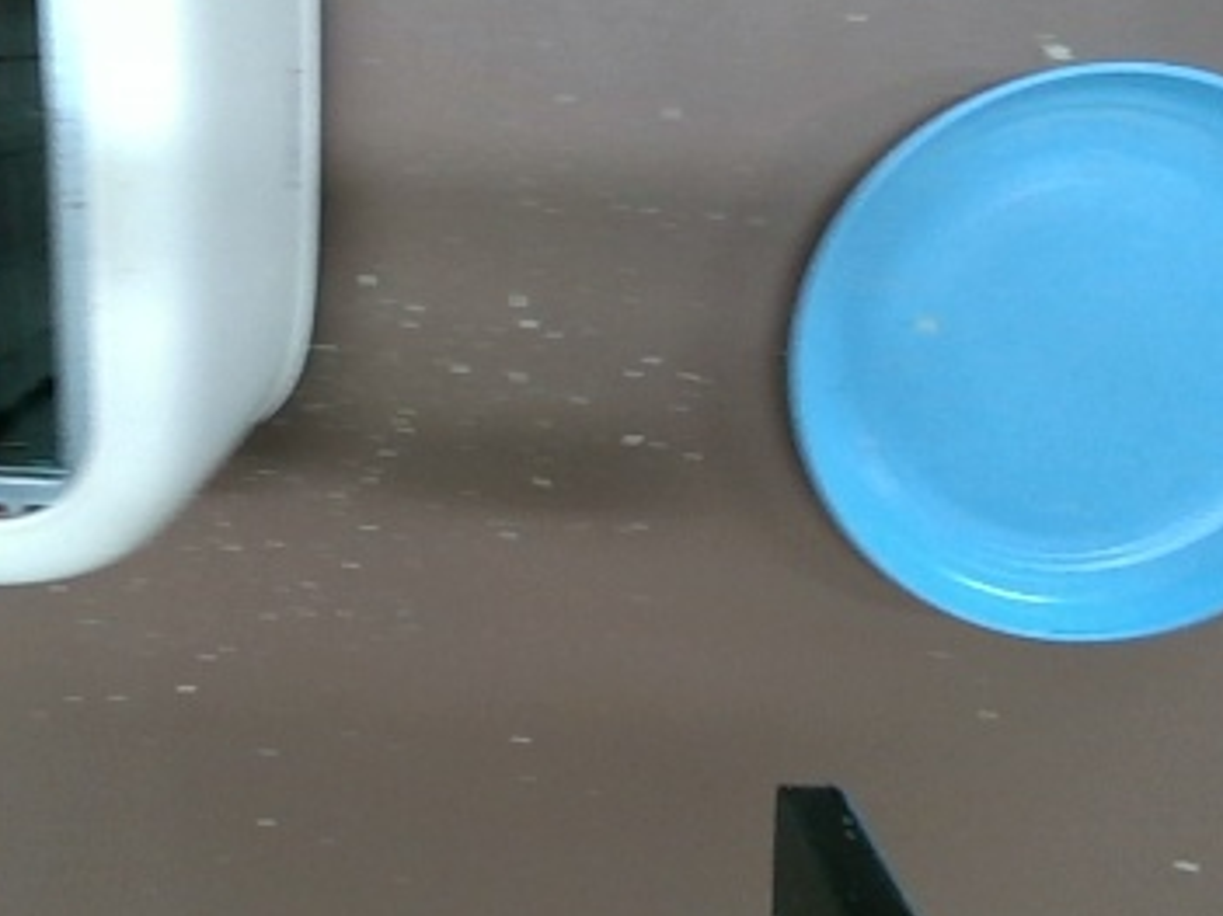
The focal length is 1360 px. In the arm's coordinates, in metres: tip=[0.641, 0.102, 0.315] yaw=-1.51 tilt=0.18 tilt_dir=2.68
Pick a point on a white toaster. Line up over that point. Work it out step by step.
White toaster: at (175, 151)
Spot straight below the gripper: (515, 260)
Gap right in the image ≈ -0.072 m
Gap up in the image ≈ 0.059 m
Image right, in the arm's axes = (cos(yaw), sin(yaw)) = (cos(-1.51), sin(-1.51)) = (0.061, -0.998)
Image up, in the arm's axes = (-sin(yaw), cos(yaw)) = (0.998, 0.061)
Move = gap right · image right + gap up · image up = -0.072 · (0.061, -0.998) + 0.059 · (0.998, 0.061) = (0.054, 0.075) m
Target = tip + move = (0.641, 0.102) + (0.054, 0.075) = (0.695, 0.177) m
Distance to move = √(0.054² + 0.075²) = 0.092 m
Lined up to begin with (within 0.02 m)? 0.092 ≥ 0.02, so no
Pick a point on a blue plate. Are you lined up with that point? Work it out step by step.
Blue plate: at (1106, 346)
Spot straight below the gripper: (515, 260)
Gap right in the image ≈ 0.203 m
Gap up in the image ≈ -0.029 m
Image right, in the arm's axes = (cos(yaw), sin(yaw)) = (cos(-1.51), sin(-1.51)) = (0.061, -0.998)
Image up, in the arm's axes = (-sin(yaw), cos(yaw)) = (0.998, 0.061)
Move = gap right · image right + gap up · image up = 0.203 · (0.061, -0.998) + (-0.029) · (0.998, 0.061) = (-0.017, -0.204) m
Target = tip + move = (0.641, 0.102) + (-0.017, -0.204) = (0.624, -0.102) m
Distance to move = √((-0.017)² + (-0.204)²) = 0.205 m
Lined up (within 0.02 m)? 0.205 ≥ 0.02, so no
